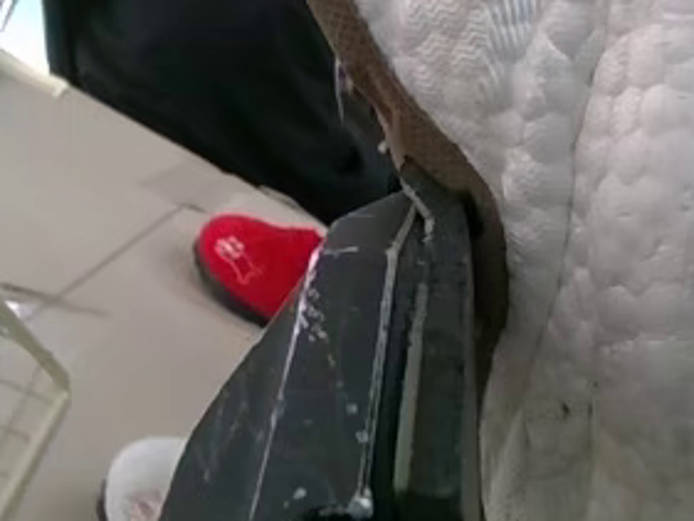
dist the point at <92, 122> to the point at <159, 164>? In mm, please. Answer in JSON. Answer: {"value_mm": 61}
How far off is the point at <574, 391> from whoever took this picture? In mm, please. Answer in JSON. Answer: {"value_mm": 89}
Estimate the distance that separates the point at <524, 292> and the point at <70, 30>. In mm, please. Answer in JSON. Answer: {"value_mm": 910}
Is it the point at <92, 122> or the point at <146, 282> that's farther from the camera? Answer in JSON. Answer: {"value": "point at <92, 122>"}
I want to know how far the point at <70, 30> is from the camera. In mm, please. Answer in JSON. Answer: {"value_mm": 927}
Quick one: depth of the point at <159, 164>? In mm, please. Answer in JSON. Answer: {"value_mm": 742}
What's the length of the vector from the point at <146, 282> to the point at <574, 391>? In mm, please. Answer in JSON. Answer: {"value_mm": 512}
